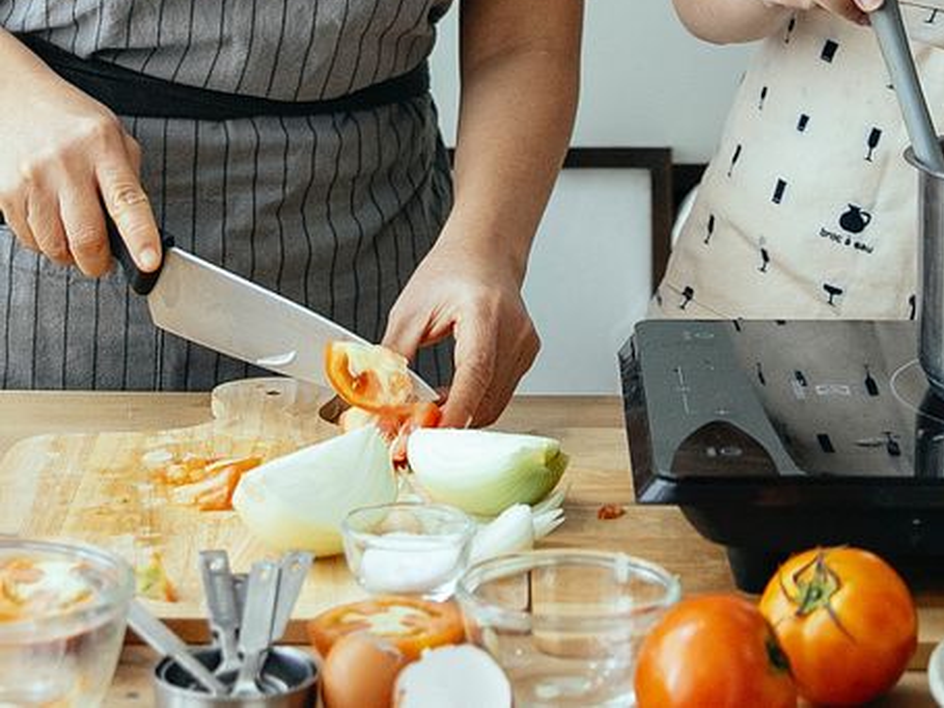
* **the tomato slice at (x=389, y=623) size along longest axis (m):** 0.07
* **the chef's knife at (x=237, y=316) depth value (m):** 1.72
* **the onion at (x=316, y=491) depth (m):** 1.53
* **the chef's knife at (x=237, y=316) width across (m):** 0.04
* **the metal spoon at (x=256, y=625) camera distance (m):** 1.29
